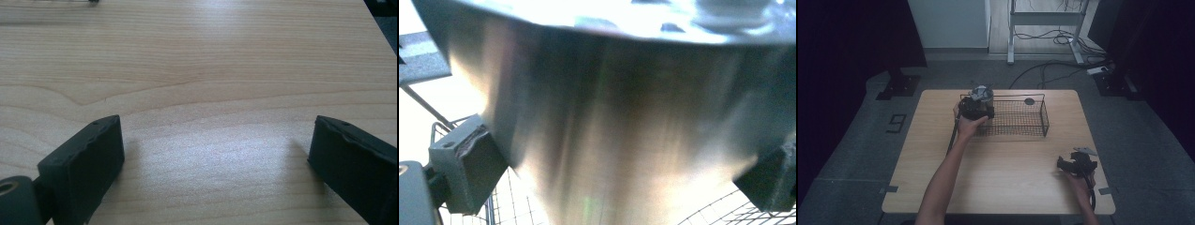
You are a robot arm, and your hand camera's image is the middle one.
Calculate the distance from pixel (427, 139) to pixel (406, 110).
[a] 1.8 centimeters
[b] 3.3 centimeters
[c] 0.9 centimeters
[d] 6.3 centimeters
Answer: [d] 6.3 centimeters
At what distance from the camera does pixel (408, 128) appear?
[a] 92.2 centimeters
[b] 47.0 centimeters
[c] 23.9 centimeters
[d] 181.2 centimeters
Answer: [c] 23.9 centimeters
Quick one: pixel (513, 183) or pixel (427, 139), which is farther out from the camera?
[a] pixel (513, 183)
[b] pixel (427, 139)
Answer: [b] pixel (427, 139)
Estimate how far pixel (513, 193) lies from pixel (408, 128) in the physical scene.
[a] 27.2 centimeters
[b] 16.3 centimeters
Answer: [b] 16.3 centimeters
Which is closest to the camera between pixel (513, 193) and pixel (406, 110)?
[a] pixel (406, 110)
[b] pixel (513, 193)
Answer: [b] pixel (513, 193)
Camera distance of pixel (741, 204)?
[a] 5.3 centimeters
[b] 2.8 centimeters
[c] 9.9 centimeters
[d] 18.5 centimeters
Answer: [d] 18.5 centimeters
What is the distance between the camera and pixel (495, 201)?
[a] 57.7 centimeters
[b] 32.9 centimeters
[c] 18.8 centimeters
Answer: [c] 18.8 centimeters
